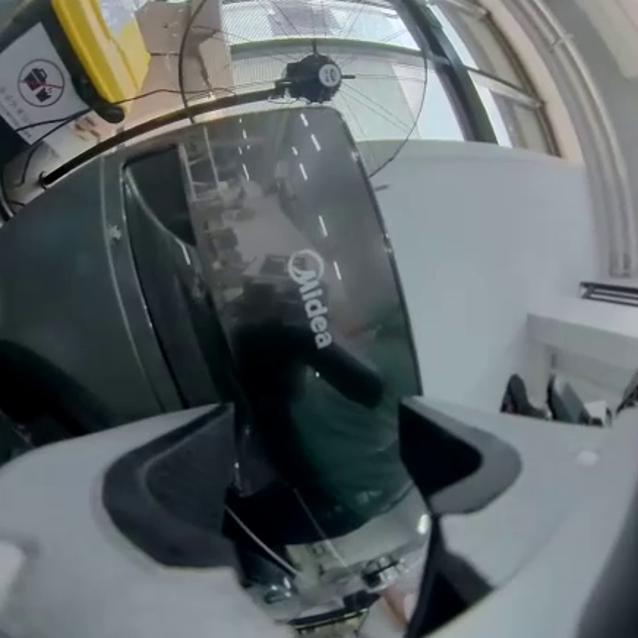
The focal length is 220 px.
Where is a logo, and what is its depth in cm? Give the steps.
Location: (306, 265)
Endpoints: (304, 249), (312, 330)
Size in the image = sqrt((312 - 304)**2 + (330 - 249)**2) = 81 px
Physical size ~ 3.8 cm
Distance = focal length * physical size / size in the image = 220 * 3.8 / 81 = 10.3 cm
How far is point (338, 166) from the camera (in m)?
0.105
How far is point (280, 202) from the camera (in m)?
0.098
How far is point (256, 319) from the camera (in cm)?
9.2
